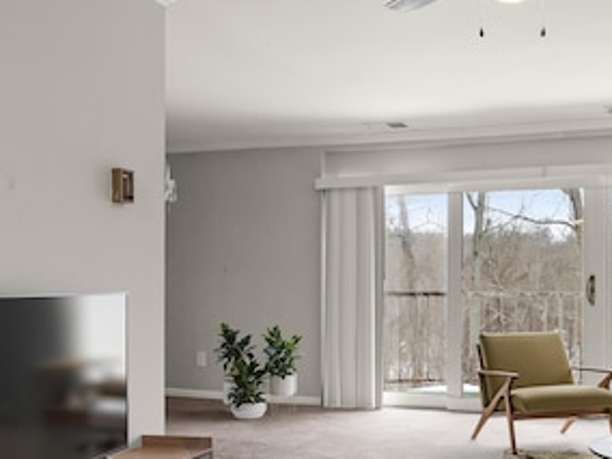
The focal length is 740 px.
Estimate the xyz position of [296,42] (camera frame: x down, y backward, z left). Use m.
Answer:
(-1.02, -4.25, 0.03)

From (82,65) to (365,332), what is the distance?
156 inches

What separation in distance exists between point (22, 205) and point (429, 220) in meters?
4.31

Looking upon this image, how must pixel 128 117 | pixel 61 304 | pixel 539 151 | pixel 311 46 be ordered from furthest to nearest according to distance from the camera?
pixel 539 151
pixel 311 46
pixel 128 117
pixel 61 304

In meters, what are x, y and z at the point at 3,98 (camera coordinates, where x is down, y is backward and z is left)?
(-0.45, -2.91, 1.04)

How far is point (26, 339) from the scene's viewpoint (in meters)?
2.68

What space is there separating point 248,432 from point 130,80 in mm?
3164

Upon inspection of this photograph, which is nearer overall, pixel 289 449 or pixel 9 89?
pixel 9 89

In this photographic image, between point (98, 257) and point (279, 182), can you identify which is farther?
point (279, 182)

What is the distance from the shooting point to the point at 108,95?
3390 millimetres

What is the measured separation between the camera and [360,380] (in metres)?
6.63

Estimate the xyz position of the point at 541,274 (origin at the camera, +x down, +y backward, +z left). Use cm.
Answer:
(39, -615, -203)

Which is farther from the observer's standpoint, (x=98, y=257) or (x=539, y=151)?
(x=539, y=151)

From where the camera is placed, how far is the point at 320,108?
19.3 feet

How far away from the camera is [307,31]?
406 centimetres

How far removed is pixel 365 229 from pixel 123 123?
3.49 meters

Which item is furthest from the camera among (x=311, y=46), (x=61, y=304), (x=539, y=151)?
(x=539, y=151)

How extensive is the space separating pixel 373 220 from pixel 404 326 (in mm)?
1011

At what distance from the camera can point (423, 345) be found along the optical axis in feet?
21.8

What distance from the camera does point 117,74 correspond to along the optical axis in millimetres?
3435

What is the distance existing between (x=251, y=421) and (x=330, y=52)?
3.21 m

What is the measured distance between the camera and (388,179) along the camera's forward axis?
660 centimetres

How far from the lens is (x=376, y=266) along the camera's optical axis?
6641mm
